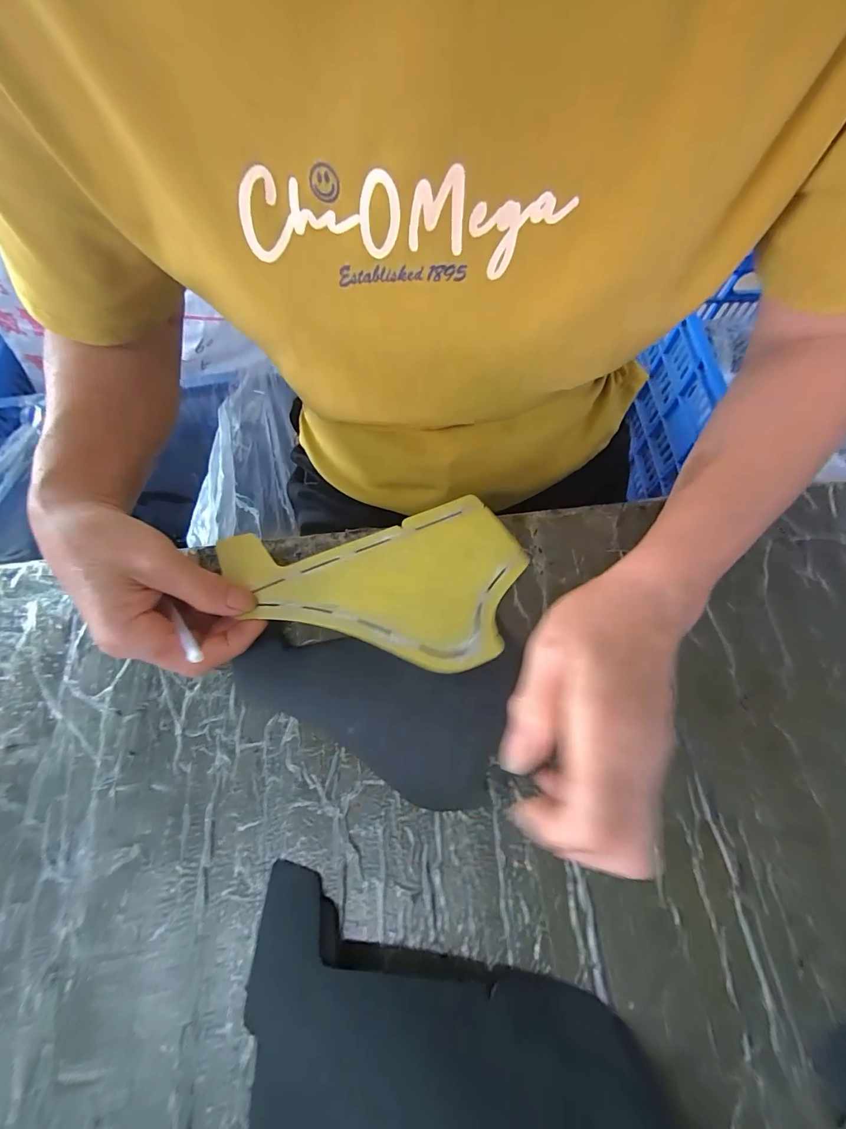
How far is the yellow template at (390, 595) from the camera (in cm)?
24.9
